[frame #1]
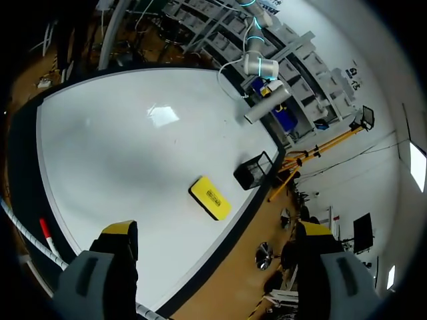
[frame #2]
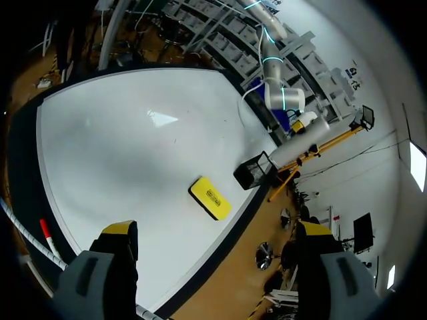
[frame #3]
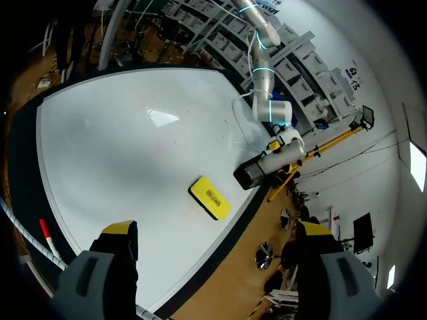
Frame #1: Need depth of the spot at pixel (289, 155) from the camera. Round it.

Approx. 219 cm.

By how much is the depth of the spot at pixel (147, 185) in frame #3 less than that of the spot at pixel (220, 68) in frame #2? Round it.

164 cm.

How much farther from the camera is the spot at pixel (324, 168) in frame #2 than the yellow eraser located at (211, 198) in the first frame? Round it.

170 cm.

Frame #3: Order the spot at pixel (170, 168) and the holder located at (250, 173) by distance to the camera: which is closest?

The spot at pixel (170, 168).

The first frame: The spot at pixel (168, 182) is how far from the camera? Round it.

Approx. 30 cm.

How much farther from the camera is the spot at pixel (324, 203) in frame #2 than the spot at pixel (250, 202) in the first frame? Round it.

179 cm.

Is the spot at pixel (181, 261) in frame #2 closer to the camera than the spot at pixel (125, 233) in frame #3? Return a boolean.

False

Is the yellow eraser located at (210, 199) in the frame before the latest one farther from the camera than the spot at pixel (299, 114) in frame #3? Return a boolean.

False

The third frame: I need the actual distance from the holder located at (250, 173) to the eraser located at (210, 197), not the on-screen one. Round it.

Approx. 15 cm.

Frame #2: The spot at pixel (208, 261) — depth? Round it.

Approx. 27 cm.

